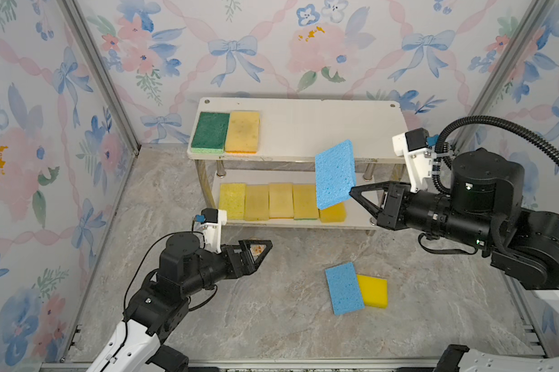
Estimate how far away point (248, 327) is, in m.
0.84
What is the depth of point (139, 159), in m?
1.21
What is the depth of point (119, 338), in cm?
50.7
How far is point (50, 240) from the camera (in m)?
0.83
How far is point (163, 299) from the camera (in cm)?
57.1
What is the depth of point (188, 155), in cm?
74.0
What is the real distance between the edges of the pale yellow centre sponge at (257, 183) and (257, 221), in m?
0.12
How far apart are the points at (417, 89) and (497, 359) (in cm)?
78.9
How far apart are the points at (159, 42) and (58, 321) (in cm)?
78.6
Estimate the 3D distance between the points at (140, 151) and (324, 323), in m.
0.86
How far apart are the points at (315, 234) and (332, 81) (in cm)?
48.2
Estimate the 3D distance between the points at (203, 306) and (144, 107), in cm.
74.6
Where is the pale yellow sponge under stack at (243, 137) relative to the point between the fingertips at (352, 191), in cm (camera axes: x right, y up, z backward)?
-20.0, 11.3, -18.1
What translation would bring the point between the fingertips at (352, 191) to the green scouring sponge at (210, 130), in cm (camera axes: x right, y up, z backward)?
-27.2, 12.9, -19.0
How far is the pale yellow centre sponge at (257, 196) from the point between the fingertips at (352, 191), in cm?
47.1
